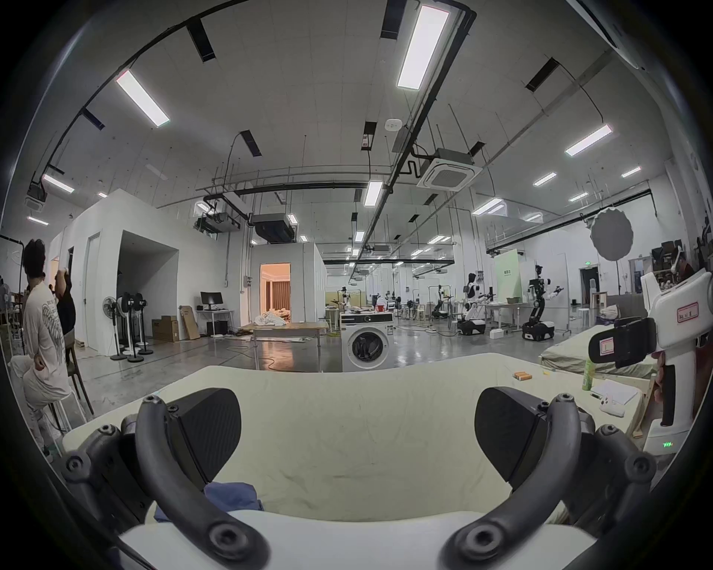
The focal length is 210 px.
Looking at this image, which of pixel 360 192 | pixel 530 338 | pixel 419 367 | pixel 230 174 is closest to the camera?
pixel 419 367

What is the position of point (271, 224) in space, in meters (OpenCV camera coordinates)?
(-2.598, -1.839, 5.875)

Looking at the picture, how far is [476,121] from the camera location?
378.0 cm

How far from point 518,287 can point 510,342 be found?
5.779 feet

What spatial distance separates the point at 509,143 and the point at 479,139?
1634 mm

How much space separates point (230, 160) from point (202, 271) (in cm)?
358.8

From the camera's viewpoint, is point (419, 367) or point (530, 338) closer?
point (419, 367)

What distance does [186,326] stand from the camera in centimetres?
421.3

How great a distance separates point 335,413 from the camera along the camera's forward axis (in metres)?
0.708

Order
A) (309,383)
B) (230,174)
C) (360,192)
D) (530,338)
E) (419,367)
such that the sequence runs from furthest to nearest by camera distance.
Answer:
(360,192) → (230,174) → (530,338) → (419,367) → (309,383)

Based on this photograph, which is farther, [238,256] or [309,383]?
[238,256]

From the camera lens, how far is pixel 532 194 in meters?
6.830

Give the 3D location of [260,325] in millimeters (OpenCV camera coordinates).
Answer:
(-1123, 467, 2269)

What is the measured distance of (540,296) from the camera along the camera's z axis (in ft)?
10.898

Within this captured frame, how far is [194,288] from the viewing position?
484.1 centimetres

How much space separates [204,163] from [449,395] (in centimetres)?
800.7

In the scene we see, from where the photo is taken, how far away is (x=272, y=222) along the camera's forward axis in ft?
19.103

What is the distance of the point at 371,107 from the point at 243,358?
6.087 meters

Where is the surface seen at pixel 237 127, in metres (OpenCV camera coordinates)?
(-3.086, -4.071, 3.839)

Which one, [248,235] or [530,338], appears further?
[248,235]

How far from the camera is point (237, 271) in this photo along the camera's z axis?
6287mm

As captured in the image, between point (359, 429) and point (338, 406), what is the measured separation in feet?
0.636

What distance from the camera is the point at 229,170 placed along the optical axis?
18.264 ft
